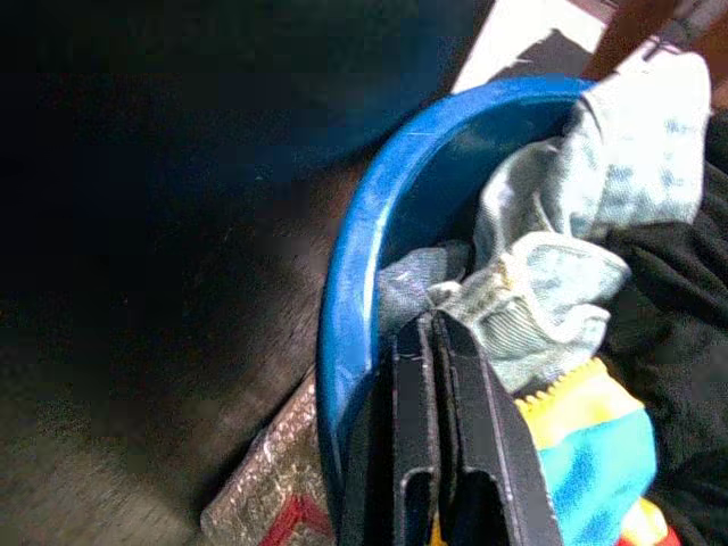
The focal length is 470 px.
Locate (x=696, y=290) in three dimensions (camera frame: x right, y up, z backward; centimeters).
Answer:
(11.5, -0.6, -16.1)

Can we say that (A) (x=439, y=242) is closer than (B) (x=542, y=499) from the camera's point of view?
No

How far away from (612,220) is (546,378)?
7.2 cm

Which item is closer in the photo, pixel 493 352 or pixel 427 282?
pixel 493 352

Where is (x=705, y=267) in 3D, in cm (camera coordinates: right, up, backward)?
(12.2, 0.2, -16.7)

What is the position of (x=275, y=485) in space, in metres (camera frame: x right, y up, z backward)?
(-0.074, -0.171, -0.375)

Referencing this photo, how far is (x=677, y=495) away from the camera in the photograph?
14.8 cm

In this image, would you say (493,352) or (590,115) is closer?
(493,352)

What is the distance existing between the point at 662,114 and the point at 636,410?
0.357 feet

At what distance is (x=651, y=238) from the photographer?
17.0 cm

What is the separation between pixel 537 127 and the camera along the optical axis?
196 mm

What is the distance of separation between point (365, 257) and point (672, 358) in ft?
0.35

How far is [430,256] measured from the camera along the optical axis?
0.550 feet

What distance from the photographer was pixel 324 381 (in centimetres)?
10.6

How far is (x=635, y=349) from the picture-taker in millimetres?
160

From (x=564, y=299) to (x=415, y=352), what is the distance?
0.09 meters

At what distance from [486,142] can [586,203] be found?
0.05 m

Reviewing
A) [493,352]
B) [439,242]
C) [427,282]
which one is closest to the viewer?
[493,352]

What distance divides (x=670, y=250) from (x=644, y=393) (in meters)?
0.05

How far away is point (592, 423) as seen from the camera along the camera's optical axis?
132 mm

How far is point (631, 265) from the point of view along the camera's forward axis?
16.9 centimetres

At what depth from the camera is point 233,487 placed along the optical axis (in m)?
0.37

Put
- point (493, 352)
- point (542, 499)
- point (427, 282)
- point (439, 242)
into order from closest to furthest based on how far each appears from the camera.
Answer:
point (542, 499) → point (493, 352) → point (427, 282) → point (439, 242)
